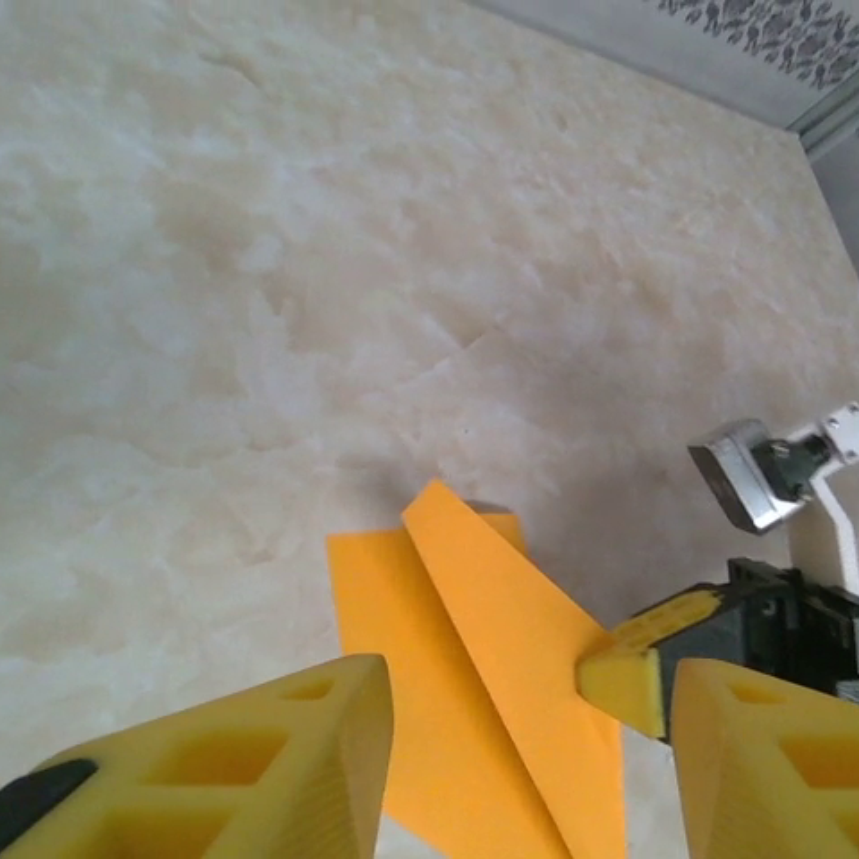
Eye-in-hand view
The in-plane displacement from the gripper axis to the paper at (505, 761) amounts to 1.0 cm left and 17.2 cm down.
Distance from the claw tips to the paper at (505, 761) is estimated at 21.5 cm.
